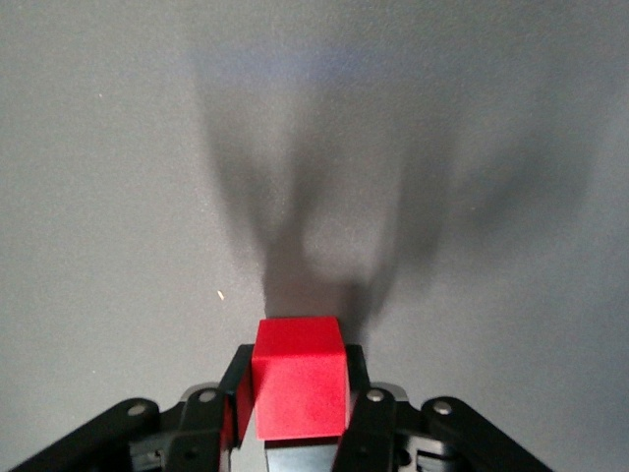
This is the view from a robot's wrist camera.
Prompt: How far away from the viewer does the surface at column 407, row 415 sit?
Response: about 113 millimeters

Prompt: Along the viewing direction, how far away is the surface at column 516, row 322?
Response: about 161 millimeters

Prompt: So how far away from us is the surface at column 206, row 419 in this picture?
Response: about 104 millimeters

